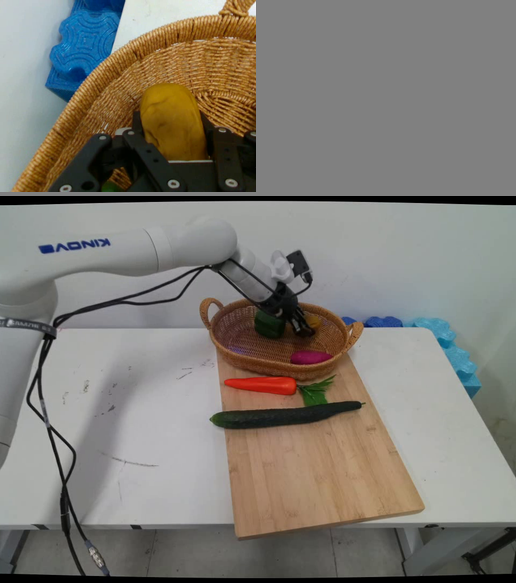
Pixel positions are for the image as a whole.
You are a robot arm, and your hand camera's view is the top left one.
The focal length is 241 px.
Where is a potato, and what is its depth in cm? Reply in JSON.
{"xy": [172, 124], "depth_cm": 15.6}
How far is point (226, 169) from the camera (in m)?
0.103
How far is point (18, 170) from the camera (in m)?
0.403
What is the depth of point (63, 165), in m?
0.216
